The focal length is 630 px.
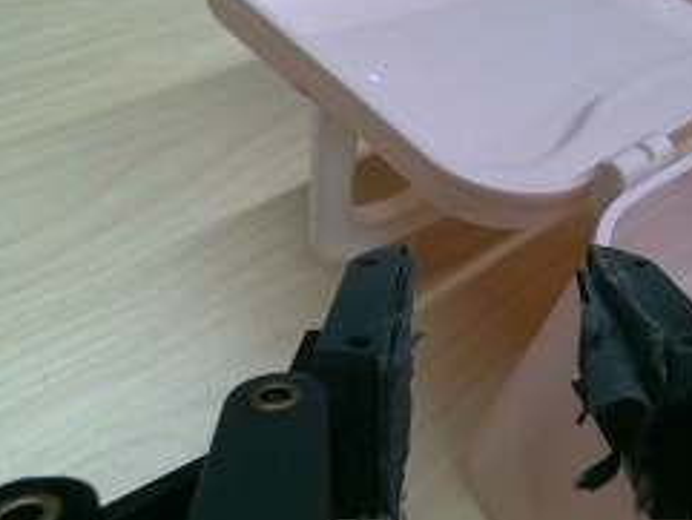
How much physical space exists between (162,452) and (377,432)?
157 millimetres

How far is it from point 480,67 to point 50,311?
17.7 centimetres

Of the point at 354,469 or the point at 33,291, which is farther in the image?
the point at 33,291

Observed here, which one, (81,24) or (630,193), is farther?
(81,24)

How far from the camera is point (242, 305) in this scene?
9.87 inches

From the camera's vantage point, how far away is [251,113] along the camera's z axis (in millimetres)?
314

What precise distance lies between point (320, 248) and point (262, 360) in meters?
0.047

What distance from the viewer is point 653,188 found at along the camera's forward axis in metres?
0.111

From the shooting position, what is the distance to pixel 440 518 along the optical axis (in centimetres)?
20.8

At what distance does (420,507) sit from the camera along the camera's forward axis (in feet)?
0.690

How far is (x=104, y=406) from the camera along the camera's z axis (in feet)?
0.734

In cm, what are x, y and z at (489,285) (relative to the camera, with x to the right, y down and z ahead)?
(6.3, 1.1, 26.7)

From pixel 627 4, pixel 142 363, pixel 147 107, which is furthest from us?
pixel 147 107

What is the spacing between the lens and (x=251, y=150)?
29.9 centimetres

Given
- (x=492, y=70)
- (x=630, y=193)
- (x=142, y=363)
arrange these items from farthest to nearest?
(x=142, y=363)
(x=492, y=70)
(x=630, y=193)

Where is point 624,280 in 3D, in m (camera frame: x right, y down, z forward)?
(0.041, 0.003, 0.087)

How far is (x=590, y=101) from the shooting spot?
0.197 meters

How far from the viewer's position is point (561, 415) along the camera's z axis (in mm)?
153

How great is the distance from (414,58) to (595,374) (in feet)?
0.511

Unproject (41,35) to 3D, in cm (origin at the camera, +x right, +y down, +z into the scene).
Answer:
(-14.5, -10.9, 32.9)

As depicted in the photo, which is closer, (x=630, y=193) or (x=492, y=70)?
(x=630, y=193)

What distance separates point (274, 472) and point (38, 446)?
0.181 metres
